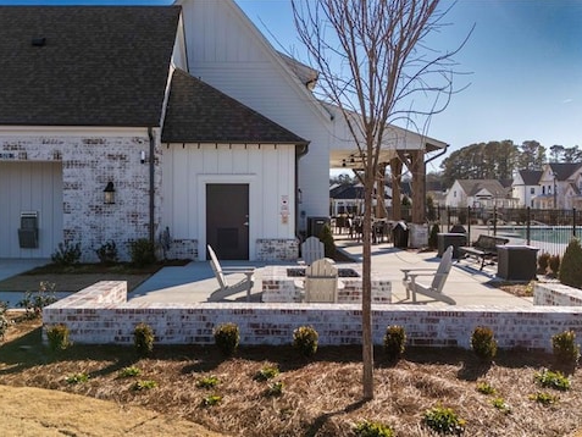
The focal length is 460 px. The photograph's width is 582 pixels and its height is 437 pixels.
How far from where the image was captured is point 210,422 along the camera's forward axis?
3633mm

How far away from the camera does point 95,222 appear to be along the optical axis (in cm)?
1246

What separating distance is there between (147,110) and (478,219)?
110 ft

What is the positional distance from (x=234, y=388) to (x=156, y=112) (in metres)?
10.1

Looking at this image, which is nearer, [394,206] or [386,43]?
[386,43]

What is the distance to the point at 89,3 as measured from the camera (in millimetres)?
16180

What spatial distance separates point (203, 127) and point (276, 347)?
9412 millimetres

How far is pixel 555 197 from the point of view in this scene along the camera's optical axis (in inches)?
2340

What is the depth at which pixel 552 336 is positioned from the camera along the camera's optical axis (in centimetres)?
544

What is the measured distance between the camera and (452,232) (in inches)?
661

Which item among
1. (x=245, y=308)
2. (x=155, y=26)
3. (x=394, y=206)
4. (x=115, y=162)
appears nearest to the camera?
(x=245, y=308)

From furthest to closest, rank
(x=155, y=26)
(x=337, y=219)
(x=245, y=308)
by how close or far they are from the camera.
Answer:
(x=337, y=219) > (x=155, y=26) > (x=245, y=308)

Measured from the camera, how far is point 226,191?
13.4 metres

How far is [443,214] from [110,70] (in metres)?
20.9

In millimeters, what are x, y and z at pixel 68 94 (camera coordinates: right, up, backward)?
(-6529, 3639, -13051)

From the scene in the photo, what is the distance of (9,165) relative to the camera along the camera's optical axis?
13.4 m

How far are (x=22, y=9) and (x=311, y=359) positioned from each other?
16.8m

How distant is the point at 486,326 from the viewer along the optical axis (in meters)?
5.42

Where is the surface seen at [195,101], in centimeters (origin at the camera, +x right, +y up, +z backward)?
(-302, 368, -1431)

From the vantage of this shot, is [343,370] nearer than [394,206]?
Yes

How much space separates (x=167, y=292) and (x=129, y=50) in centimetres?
935

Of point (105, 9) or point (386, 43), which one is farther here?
point (105, 9)

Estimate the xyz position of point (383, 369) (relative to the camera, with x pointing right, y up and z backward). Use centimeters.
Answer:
(93, -152, -469)
